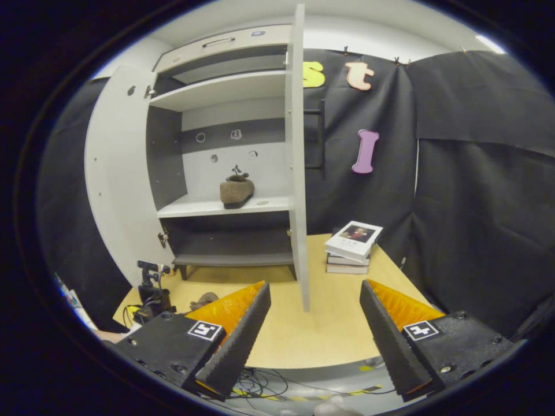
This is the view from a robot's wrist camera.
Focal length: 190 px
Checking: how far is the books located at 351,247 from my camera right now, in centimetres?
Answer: approximately 65.6 cm
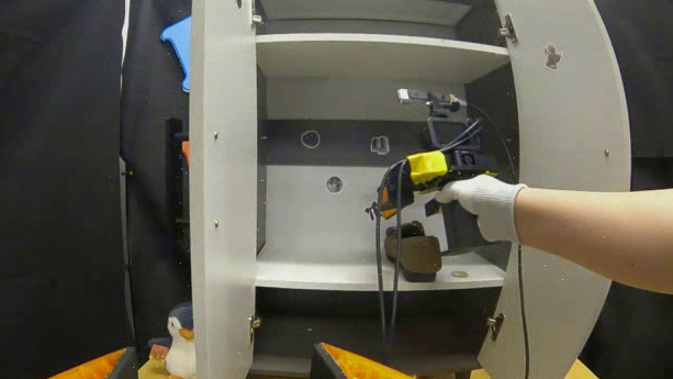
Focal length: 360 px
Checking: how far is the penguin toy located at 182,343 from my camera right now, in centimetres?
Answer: approximately 57.5 cm
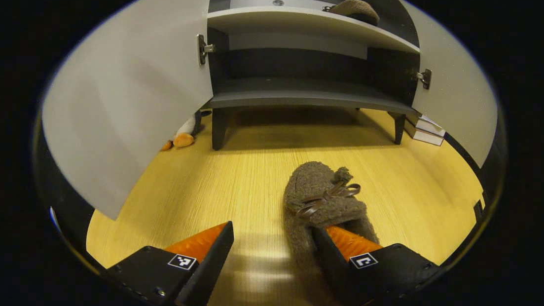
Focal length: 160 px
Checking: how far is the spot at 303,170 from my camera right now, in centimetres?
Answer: approximately 20.2 cm
